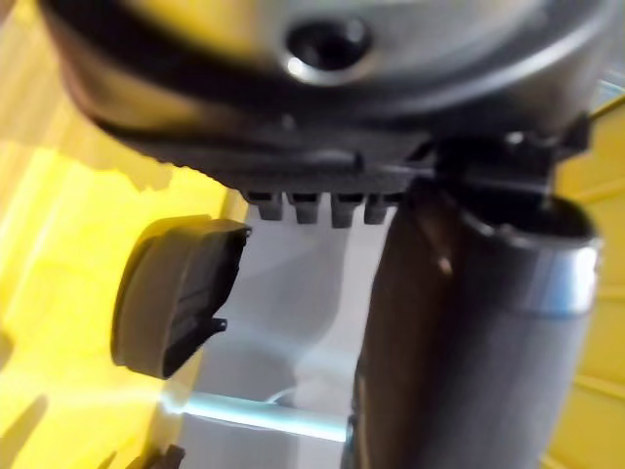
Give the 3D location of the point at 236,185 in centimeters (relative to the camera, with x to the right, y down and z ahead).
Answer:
(-2.5, -1.8, 8.1)

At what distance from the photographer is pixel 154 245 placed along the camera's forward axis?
8.46 inches

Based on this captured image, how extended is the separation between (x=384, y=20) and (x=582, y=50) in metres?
0.032

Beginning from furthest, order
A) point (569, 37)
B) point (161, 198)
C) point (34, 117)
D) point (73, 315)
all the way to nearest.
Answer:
point (161, 198)
point (73, 315)
point (34, 117)
point (569, 37)

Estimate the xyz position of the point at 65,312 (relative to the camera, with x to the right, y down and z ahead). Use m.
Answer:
(-0.143, 0.034, 0.159)

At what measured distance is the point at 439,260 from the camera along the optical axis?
4.9cm

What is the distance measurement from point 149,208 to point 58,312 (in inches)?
3.50

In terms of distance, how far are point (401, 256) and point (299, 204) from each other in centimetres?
5.7

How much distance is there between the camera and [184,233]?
0.732ft

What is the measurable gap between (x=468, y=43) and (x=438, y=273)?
3.6 centimetres

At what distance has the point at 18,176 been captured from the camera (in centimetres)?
11.5

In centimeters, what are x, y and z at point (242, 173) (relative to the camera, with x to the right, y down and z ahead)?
(-2.0, -1.9, 7.1)

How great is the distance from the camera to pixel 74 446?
201mm

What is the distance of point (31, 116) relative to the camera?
0.376ft

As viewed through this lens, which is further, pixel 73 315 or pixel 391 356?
pixel 73 315

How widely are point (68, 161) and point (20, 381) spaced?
0.110m

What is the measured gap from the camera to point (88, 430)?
22.0 centimetres

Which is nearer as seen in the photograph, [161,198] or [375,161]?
[375,161]

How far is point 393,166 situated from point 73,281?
0.607 feet

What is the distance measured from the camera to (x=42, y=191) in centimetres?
12.7

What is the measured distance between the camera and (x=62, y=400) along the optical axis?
0.585ft

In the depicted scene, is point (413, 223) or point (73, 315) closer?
point (413, 223)

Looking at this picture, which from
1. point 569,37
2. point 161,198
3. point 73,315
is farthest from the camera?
point 161,198
